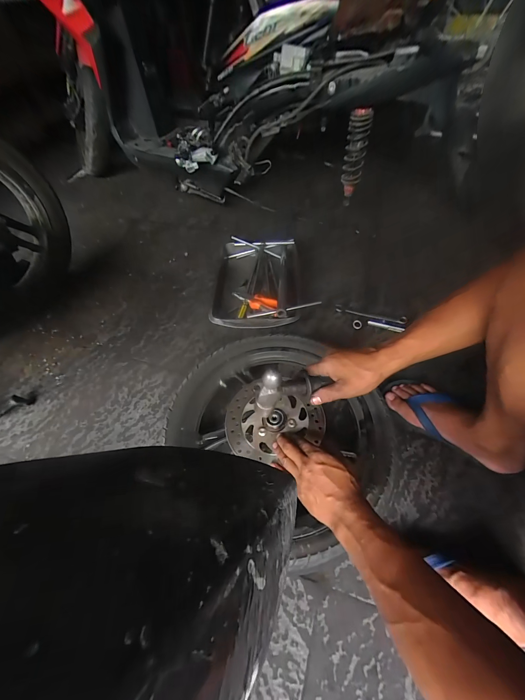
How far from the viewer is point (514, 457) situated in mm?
459

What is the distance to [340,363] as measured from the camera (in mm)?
412

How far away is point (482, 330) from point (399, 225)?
693 mm

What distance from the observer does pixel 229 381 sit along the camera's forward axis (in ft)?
2.095

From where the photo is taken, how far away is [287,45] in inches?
34.31

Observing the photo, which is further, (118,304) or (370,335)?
(118,304)

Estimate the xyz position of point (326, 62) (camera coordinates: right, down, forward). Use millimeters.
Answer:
(157, -701, 682)

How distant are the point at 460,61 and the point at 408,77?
161mm

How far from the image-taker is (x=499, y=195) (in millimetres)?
818

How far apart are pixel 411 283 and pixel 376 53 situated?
21.72 inches

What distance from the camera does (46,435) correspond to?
62.6 cm

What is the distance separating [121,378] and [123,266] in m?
0.448

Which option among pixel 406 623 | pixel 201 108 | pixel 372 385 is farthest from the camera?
pixel 201 108

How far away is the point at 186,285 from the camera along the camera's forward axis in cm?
87.0

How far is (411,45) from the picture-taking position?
0.648 m

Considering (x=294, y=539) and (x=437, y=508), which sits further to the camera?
(x=437, y=508)

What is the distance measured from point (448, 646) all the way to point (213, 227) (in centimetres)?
108.0

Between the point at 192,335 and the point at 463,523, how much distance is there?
692 millimetres

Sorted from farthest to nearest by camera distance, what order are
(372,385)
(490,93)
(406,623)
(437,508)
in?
(490,93) → (437,508) → (372,385) → (406,623)

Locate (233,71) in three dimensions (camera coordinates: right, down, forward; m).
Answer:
(-0.105, -1.019, 1.023)

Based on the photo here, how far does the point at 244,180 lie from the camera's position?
2.976 feet

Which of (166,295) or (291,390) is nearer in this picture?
(291,390)

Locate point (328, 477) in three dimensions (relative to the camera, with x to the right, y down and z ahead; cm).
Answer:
(9.3, 18.0, 39.5)
